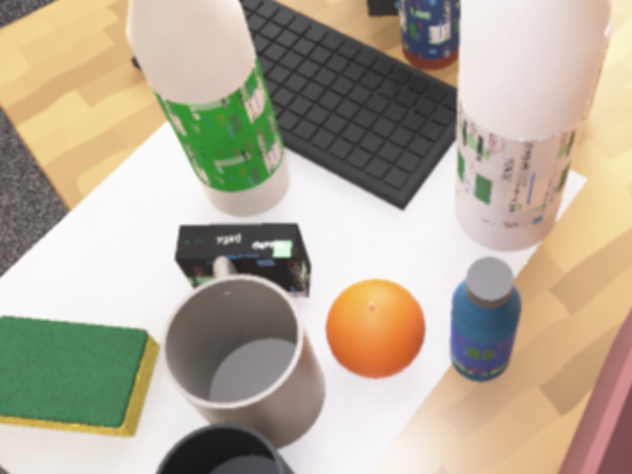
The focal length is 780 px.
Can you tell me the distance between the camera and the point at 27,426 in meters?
0.61

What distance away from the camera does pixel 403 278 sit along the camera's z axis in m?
0.63

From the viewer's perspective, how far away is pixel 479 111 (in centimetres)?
49.1

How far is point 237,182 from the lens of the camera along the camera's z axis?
0.63 metres

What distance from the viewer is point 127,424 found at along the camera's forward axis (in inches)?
22.86

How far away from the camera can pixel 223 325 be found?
57.5 cm

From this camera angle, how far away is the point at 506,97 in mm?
462
